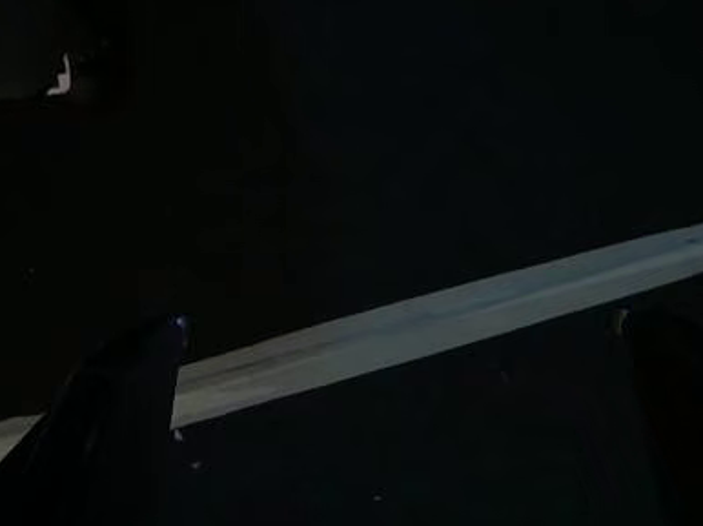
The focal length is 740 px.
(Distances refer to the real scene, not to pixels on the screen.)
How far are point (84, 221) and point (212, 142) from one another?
10.0 cm

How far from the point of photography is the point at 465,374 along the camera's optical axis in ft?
1.790

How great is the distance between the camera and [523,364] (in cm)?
55.3

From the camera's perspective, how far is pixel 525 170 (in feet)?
1.729

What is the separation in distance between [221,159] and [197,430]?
191mm

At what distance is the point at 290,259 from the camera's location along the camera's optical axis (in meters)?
0.510

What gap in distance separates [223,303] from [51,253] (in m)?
0.119

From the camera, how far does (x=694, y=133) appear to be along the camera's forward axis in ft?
1.768

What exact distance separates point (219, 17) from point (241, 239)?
0.147 meters

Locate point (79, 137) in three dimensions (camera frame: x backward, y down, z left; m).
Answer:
(-0.476, -0.082, 0.178)

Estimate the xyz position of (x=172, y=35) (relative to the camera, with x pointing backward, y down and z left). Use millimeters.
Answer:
(-471, -148, 116)

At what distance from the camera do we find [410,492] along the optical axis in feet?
1.820

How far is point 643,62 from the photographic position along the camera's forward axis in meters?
0.523

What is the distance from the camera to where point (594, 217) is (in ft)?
1.779

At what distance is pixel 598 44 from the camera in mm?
517

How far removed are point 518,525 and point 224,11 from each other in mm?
435

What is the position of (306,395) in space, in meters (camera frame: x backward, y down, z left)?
(-0.528, 0.094, 0.032)

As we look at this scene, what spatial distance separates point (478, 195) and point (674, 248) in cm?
15.7
